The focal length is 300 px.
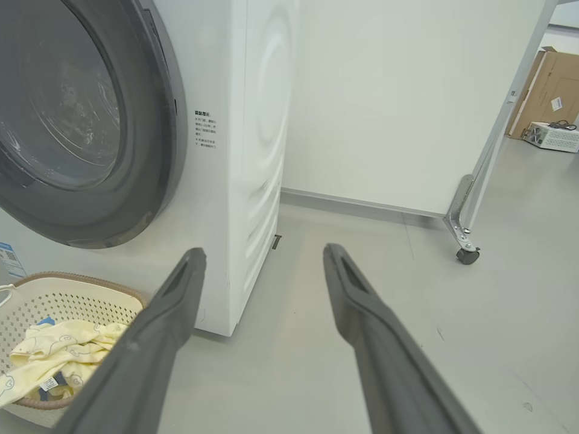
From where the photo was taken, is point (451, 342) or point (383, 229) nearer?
point (451, 342)

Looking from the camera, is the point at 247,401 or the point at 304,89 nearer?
the point at 247,401

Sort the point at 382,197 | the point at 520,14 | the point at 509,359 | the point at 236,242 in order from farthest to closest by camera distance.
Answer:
the point at 382,197 > the point at 520,14 > the point at 509,359 > the point at 236,242

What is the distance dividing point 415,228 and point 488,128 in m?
0.388

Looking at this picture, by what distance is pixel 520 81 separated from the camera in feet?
2.835

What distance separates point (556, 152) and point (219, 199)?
2.783 meters

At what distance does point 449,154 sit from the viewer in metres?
0.984

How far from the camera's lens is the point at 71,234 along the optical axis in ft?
1.574

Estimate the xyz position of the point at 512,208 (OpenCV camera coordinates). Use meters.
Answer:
(0.958, -0.035, 1.345)

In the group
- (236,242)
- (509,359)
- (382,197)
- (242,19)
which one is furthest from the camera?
(382,197)

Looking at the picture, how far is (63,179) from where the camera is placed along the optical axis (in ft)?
1.607

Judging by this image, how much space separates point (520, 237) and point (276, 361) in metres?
1.052

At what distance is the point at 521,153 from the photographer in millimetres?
2141

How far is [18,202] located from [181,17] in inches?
16.90

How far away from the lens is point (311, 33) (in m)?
0.851

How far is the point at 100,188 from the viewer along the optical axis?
449mm

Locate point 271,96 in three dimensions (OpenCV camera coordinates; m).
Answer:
(-0.033, -0.215, 0.535)

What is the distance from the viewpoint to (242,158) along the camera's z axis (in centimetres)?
45.1

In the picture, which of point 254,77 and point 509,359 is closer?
point 254,77

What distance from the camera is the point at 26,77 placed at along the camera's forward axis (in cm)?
44.9

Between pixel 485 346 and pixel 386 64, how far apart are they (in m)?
0.765

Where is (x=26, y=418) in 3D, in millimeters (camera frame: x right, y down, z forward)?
(-357, 276, 367)

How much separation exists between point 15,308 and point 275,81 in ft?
2.109
